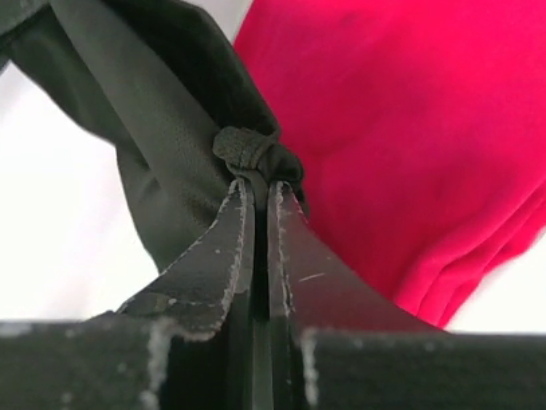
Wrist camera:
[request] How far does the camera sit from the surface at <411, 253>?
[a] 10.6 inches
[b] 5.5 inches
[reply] a
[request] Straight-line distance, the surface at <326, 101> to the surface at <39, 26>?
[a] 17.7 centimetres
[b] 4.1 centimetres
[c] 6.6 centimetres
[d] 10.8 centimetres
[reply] a
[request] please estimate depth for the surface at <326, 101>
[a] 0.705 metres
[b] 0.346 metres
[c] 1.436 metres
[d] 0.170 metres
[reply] b
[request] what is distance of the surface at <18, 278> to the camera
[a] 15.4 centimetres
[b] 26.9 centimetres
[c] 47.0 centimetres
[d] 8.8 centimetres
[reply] c
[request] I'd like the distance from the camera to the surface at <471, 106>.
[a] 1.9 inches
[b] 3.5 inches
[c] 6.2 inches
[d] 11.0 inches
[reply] d
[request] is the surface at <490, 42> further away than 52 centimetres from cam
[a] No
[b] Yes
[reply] a
